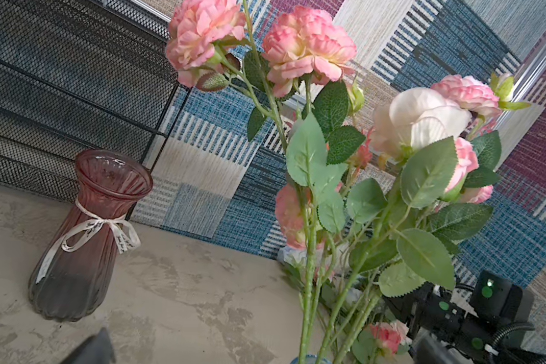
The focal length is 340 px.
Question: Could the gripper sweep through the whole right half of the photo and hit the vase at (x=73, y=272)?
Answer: No

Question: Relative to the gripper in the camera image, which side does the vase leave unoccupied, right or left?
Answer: Right

